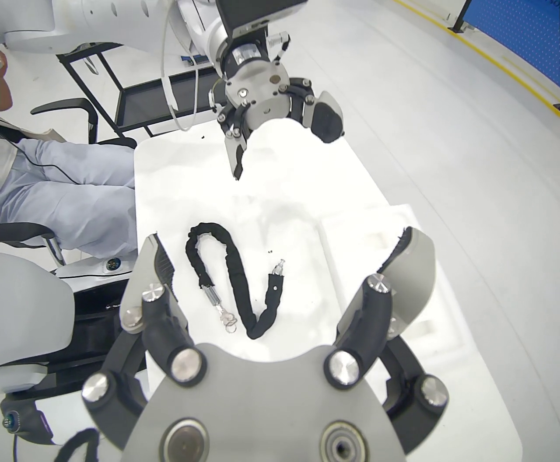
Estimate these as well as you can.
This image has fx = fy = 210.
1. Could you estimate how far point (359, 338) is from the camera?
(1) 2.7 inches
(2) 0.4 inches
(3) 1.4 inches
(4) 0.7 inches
1
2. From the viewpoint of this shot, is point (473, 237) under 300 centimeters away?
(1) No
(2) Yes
2
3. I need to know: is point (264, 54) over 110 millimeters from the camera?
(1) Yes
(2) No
1
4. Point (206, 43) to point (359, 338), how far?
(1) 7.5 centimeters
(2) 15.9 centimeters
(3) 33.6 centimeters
3
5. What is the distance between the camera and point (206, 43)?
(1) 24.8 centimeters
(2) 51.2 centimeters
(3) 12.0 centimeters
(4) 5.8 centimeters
1
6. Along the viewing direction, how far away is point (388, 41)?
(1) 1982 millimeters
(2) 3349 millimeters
1
